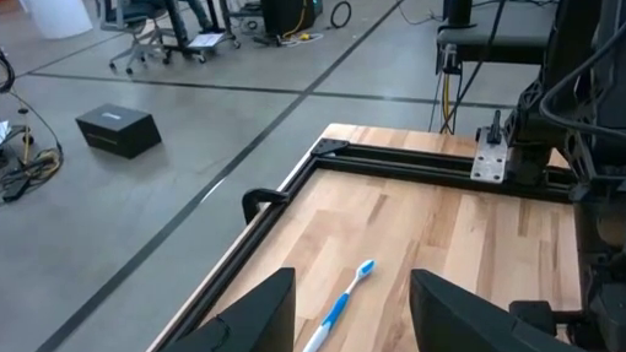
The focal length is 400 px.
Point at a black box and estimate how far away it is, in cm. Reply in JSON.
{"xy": [118, 126], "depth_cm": 258.0}
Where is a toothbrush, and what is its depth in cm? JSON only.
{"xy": [366, 267], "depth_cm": 53.8}
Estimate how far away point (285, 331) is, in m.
0.091
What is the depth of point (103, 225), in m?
2.126
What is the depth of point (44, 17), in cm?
477.6
